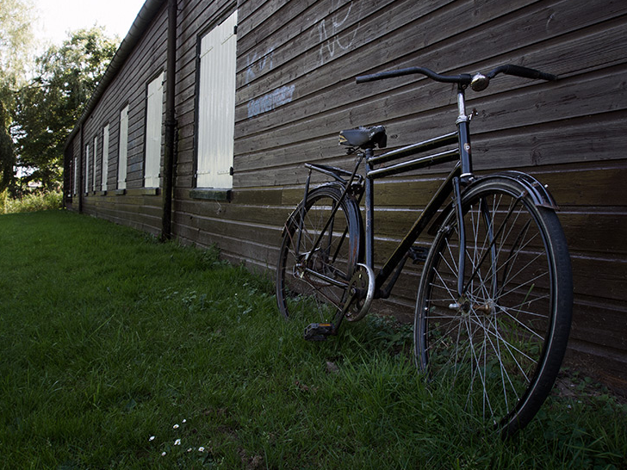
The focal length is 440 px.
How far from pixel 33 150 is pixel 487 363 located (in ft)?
100

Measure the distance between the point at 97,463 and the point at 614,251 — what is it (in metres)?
1.90

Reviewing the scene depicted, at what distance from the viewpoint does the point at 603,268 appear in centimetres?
160

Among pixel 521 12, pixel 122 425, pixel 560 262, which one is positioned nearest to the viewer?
pixel 560 262

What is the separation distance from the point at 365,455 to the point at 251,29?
3.99m

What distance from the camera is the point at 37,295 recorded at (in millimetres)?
3291

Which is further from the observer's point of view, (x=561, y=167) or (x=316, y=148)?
(x=316, y=148)

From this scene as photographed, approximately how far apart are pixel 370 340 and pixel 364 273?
0.43 m

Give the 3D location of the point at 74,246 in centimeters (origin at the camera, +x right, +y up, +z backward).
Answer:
(-313, -15, -570)

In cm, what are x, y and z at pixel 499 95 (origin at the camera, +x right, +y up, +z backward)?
(83, 62, -195)

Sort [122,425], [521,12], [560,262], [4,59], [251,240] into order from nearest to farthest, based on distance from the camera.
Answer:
[560,262]
[122,425]
[521,12]
[251,240]
[4,59]

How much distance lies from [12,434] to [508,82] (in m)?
2.40

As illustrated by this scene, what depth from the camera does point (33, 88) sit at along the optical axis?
19424 millimetres

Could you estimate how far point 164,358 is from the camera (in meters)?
2.14

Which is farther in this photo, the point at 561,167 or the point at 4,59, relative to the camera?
the point at 4,59

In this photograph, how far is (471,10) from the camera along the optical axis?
2060 mm

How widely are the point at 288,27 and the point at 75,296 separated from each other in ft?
8.78

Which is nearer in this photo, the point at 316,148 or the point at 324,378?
the point at 324,378

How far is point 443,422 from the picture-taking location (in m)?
1.44

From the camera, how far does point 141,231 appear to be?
774 centimetres

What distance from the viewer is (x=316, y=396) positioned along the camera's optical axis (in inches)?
67.3

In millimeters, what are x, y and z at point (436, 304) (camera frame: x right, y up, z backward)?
(613, -347, -2215)

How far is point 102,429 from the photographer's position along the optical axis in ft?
5.19
